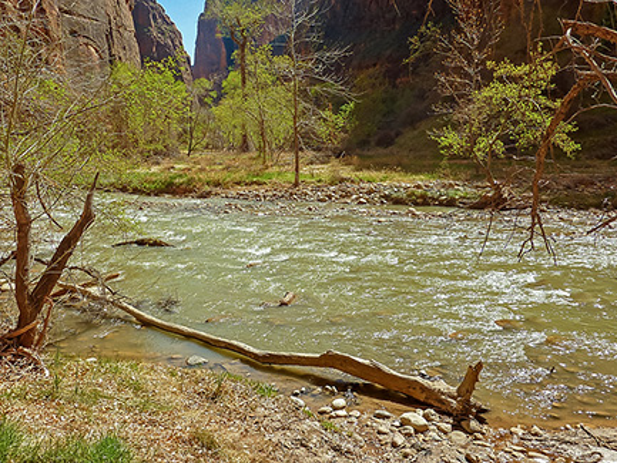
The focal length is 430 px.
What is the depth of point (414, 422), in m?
3.522
